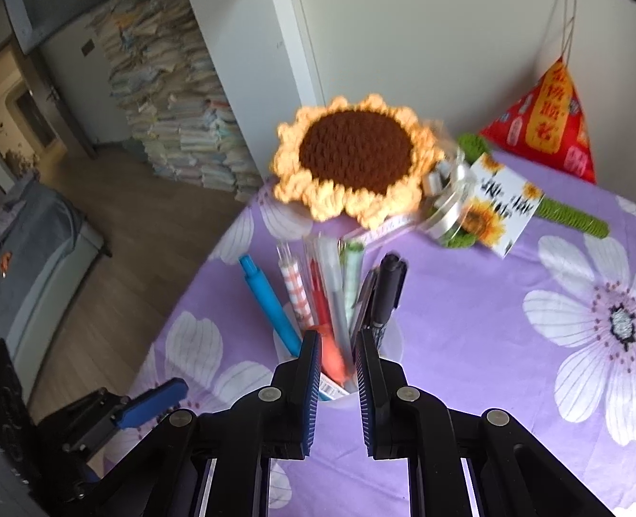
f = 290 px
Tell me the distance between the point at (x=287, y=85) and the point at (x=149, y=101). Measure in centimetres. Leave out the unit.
84.2

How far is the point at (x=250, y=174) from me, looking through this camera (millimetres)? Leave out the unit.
1061

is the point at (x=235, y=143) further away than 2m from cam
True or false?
False.

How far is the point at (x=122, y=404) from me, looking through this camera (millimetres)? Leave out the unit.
149

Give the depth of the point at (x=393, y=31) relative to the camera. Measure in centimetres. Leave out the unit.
42.0

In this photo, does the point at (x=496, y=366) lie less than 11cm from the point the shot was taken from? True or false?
False.

